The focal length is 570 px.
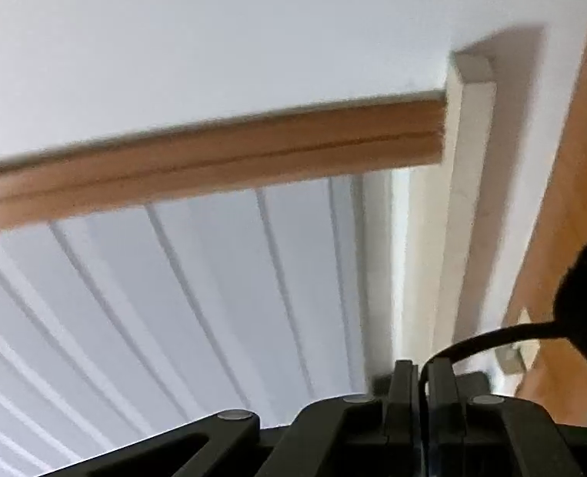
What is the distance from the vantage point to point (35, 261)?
0.656 m

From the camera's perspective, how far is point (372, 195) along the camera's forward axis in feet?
2.037

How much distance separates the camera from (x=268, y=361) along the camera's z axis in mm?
893

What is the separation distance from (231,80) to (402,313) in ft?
1.719

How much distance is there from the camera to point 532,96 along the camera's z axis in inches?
16.64

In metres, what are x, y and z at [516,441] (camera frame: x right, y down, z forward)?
(0.033, 0.031, 0.079)

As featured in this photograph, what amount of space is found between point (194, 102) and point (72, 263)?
13.44 inches

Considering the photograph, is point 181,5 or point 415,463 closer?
point 415,463

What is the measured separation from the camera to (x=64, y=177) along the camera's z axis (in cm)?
45.7

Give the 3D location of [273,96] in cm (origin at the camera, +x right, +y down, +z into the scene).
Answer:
(-1.7, -10.3, 41.4)

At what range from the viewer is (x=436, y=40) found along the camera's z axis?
379 mm

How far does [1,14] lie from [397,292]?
2.048ft

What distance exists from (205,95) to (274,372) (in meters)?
0.608

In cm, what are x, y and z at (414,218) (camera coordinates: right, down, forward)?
(12.8, -2.1, 60.6)

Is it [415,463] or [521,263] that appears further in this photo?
[521,263]

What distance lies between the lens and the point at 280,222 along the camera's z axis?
63.5cm

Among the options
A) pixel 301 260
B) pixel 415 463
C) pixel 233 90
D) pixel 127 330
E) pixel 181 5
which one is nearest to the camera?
pixel 415 463

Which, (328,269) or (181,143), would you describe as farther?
(328,269)

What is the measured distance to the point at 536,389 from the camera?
621 millimetres

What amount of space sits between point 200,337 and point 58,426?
497 millimetres

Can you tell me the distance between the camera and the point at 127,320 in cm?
77.2

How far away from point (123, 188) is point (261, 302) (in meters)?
0.332

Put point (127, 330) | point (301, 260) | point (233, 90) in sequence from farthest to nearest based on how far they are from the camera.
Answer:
1. point (127, 330)
2. point (301, 260)
3. point (233, 90)
